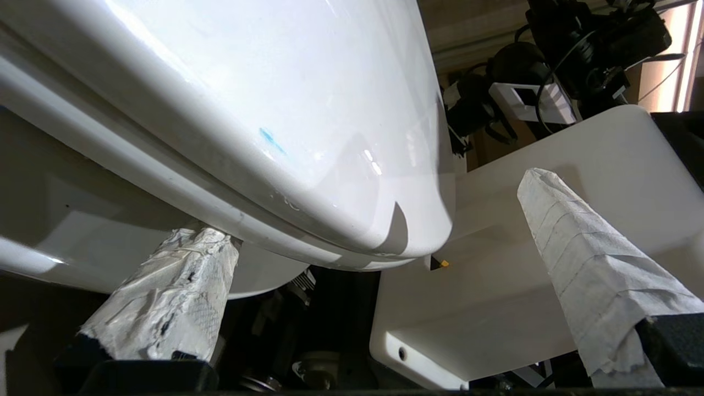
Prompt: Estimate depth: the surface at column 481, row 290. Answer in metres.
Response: 0.279

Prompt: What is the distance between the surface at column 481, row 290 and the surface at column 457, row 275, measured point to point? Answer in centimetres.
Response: 2.6

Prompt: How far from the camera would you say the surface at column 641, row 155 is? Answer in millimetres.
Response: 247

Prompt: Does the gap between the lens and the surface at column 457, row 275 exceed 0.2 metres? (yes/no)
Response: Yes.

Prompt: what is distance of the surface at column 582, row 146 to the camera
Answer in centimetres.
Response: 28.8

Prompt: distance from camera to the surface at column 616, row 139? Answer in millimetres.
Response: 268

